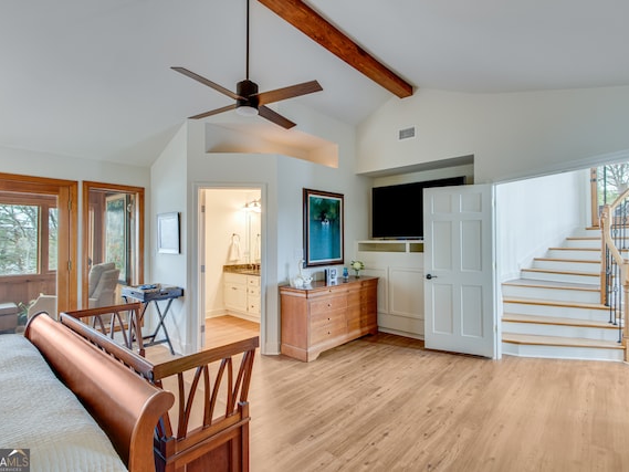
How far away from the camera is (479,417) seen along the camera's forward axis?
8.57 feet

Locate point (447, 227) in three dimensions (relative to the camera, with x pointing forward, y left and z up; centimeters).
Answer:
(413, -164, 11)

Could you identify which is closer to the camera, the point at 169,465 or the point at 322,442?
the point at 169,465

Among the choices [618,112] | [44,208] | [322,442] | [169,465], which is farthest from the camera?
[44,208]

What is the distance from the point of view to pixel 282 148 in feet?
16.0

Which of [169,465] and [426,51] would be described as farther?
[426,51]

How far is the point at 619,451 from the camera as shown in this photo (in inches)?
86.0

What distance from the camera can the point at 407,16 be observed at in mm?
2669

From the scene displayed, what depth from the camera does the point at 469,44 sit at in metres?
2.83

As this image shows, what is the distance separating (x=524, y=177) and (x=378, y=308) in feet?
8.51

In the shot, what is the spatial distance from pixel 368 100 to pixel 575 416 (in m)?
4.11

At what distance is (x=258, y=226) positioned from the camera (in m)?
6.36

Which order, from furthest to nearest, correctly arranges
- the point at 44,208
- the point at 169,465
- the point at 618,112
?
1. the point at 44,208
2. the point at 618,112
3. the point at 169,465

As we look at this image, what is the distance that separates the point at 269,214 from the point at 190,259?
1085 mm

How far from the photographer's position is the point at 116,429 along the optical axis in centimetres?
126

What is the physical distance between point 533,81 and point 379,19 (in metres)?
1.65

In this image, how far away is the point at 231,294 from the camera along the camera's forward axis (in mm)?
6037

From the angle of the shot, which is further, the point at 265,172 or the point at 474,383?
the point at 265,172

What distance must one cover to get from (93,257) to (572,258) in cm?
717

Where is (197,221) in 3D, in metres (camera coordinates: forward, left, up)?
(4.04, 1.42, 0.17)

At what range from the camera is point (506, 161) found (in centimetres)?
376

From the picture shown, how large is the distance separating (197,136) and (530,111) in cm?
373

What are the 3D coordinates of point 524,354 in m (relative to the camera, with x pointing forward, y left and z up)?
(3.94, -2.47, -1.39)
